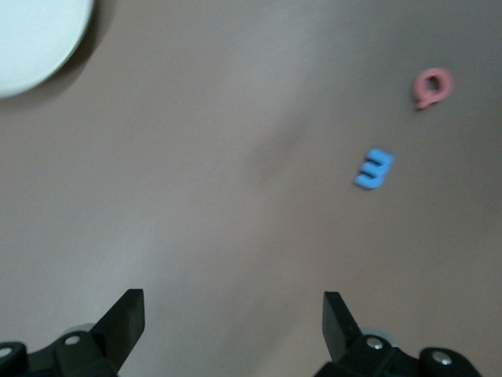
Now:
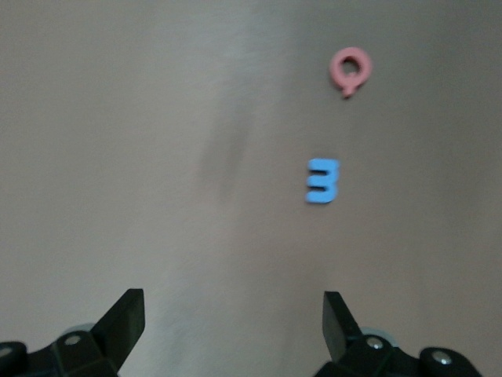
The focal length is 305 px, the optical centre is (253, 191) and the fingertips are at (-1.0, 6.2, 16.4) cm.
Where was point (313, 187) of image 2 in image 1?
[364, 173]
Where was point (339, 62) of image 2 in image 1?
[422, 79]
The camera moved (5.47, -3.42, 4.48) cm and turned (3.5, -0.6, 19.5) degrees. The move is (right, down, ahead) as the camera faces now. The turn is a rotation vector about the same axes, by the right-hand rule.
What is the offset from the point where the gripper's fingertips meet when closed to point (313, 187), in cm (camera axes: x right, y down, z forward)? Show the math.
Match in image 1: (364, 173)
Lens distortion: small
Without the rotation = (364, 173) rotated by (-3.5, 0.6, -19.5) degrees = (358, 155)
Shift in x = 358 − 313 = 45 px
Pixels from centre = 358 − 253 = 105 px
Depth = (focal length × move right − pixels from centre × move ahead) ÷ shift = (305 × 5.47 − 105 × 4.48) ÷ 45 = (1668.35 − 470.4) ÷ 45 = 1197.95 ÷ 45 = 26.6 cm
Right of the camera = (x − centre x) × depth ÷ focal length = (313 − 253) × 26.6 ÷ 305 = 5.2 cm
Down from the camera = (y − centre y) × depth ÷ focal length = (187 − 191) × 26.6 ÷ 305 = -0.3 cm
From the fingertips = (right, down, depth) − fingertips = (5.2, -0.3, 26.6) − (-1.0, 6.2, 16.4) = (6.2, -6.5, 10.2) cm
Between the fingers? no
